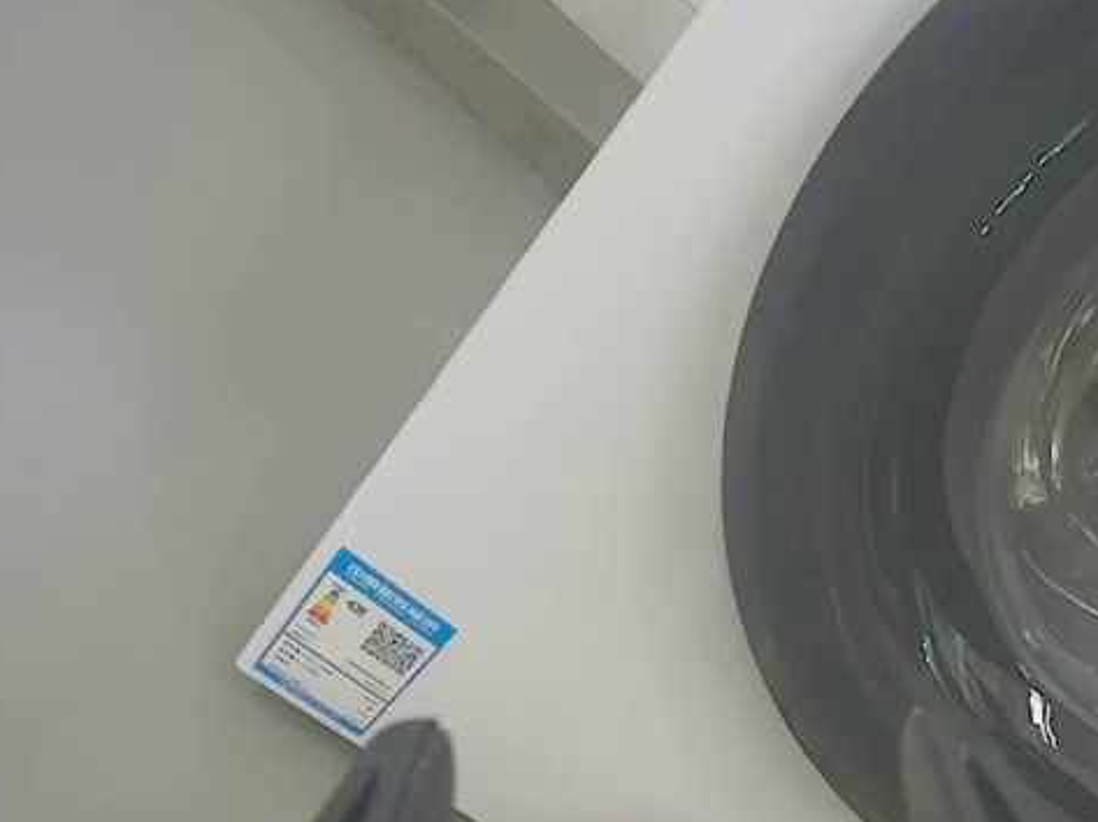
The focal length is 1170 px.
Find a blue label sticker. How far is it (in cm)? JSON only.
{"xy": [365, 635], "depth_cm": 56.0}
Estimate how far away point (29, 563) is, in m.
0.583
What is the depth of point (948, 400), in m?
0.436
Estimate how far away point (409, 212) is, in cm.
100.5
